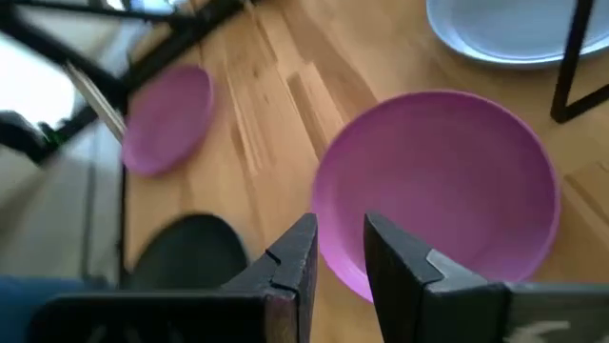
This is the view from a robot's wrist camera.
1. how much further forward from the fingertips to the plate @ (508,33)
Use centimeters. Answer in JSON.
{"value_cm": 23}
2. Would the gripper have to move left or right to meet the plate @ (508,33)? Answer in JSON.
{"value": "right"}
